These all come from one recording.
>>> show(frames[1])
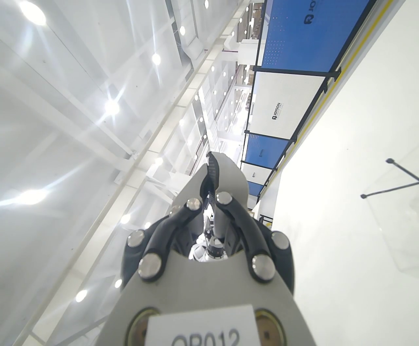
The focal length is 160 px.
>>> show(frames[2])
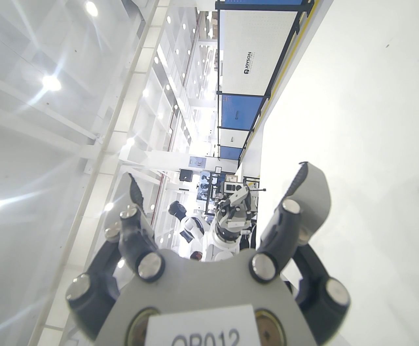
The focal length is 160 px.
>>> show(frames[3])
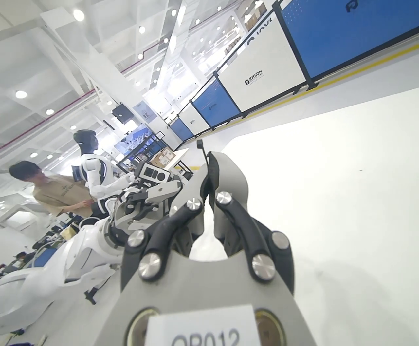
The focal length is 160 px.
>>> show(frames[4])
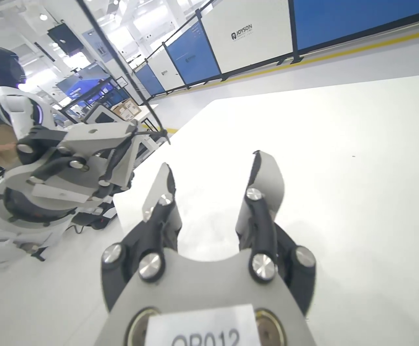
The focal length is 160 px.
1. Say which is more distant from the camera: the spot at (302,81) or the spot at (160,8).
From the camera's viewpoint, the farther of the spot at (302,81) and the spot at (160,8) is the spot at (160,8).
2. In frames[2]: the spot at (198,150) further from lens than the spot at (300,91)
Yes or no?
Yes
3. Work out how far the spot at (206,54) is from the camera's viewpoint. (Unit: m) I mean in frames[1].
The spot at (206,54) is at a depth of 9.76 meters.
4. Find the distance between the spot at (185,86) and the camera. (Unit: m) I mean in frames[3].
The spot at (185,86) sits 5.75 meters from the camera.
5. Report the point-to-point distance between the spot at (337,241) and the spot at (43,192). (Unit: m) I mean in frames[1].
In the real scene, the spot at (337,241) and the spot at (43,192) are separated by 7.03 meters, point to point.
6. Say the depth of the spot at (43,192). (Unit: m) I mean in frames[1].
The distance from the camera to the spot at (43,192) is 4.54 meters.
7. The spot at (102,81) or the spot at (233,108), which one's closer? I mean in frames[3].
The nearer to the camera, of the spot at (233,108) and the spot at (102,81), is the spot at (233,108).
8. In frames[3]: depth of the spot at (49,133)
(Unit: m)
Relative to the camera, the spot at (49,133) sits at a depth of 4.65 meters.
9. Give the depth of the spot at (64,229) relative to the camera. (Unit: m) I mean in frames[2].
The spot at (64,229) is at a depth of 4.78 meters.
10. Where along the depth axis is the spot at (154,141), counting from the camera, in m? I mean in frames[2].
Along the camera's viewing axis, the spot at (154,141) is 6.76 meters out.
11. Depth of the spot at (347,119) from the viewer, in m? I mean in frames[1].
The photo places the spot at (347,119) at a depth of 0.34 meters.
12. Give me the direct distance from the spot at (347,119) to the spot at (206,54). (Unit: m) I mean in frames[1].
In the real scene, the spot at (347,119) and the spot at (206,54) are separated by 11.98 meters, point to point.
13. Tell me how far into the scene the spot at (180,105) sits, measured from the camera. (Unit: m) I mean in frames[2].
From the look of it, the spot at (180,105) is 6.61 meters from the camera.
